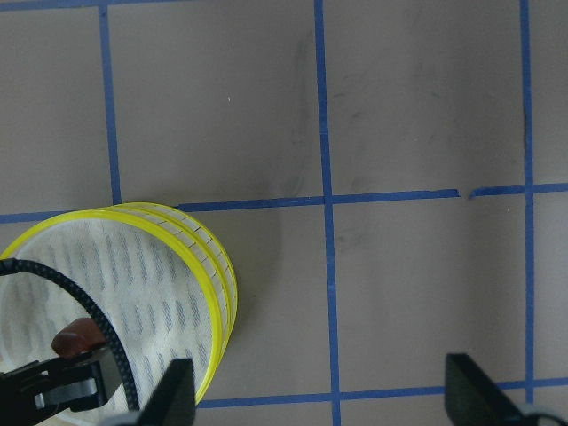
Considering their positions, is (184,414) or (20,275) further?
(20,275)

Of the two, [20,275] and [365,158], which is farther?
[365,158]

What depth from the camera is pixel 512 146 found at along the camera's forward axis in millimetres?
475

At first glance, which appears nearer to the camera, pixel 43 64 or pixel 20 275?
pixel 20 275

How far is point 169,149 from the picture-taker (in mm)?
468

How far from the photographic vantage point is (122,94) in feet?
1.52

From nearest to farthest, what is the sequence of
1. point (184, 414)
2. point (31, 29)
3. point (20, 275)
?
point (184, 414)
point (20, 275)
point (31, 29)

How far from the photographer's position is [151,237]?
1.270 feet

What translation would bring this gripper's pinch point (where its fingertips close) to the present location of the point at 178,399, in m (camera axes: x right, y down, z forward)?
(-0.045, -0.002, -0.034)

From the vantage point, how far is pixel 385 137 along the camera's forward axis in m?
0.47

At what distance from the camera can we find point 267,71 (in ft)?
1.52

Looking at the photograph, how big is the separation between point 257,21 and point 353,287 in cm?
32.3

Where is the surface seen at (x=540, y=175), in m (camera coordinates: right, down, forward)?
(0.294, -0.041, 0.478)

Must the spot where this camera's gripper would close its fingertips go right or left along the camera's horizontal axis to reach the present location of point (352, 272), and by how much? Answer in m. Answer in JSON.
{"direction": "right", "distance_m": 0.064}

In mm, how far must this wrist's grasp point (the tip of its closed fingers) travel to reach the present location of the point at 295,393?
368

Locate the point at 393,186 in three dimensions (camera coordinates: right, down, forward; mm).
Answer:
(121, -27, 476)

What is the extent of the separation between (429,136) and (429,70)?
7.4cm

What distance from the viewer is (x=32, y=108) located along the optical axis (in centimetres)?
46.1

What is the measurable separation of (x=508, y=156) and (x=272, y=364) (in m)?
0.37

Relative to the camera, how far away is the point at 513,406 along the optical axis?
0.11m

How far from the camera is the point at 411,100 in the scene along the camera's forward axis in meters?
0.47

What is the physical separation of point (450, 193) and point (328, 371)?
0.26 metres

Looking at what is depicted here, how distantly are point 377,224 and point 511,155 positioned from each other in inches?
6.87

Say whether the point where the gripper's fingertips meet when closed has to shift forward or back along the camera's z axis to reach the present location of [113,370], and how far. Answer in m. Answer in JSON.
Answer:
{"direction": "forward", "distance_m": 0.131}

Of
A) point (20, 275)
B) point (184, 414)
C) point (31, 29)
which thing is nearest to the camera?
point (184, 414)

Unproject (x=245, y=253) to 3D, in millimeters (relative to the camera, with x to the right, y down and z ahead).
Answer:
(-51, 50, 478)

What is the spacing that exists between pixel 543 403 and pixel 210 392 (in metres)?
0.41
